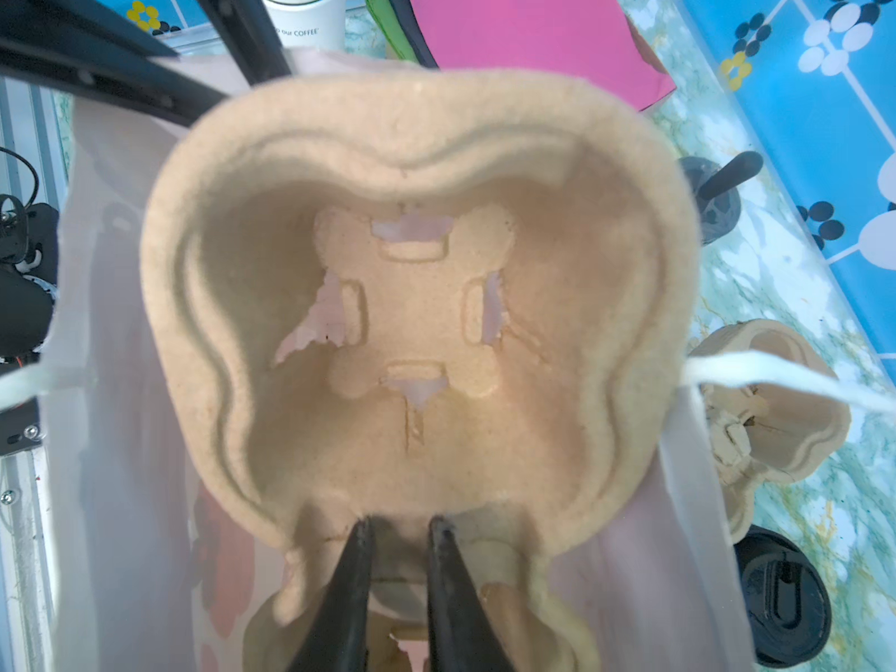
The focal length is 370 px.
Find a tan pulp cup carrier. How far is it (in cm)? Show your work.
Pixel: (519, 155)
Edge pixels: (420, 71), (420, 637)
Size in pixels = 637 - 71 = 566 px
True size ≈ 10.3 cm
Distance from the camera = focal length · true size / size in pixels = 370 · 10.3 / 566 = 6.7 cm
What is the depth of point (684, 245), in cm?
6.5
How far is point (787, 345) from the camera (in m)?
0.30
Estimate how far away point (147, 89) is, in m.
0.09
